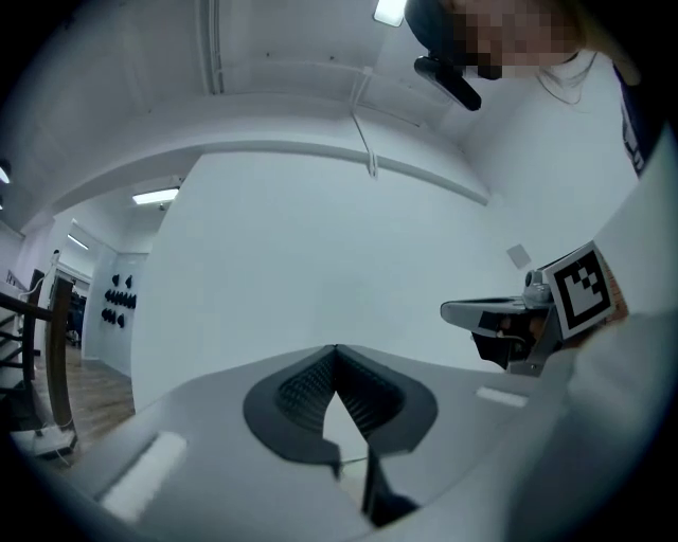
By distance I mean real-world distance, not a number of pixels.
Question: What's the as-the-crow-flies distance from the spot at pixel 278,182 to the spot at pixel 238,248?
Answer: roughly 37.6cm

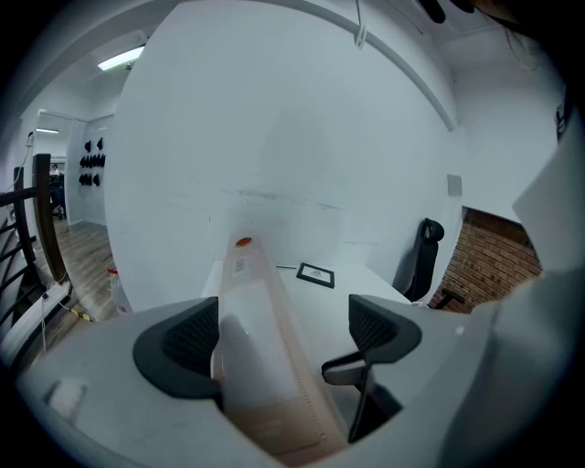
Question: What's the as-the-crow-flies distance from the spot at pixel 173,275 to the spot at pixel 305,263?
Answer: roughly 61.1cm

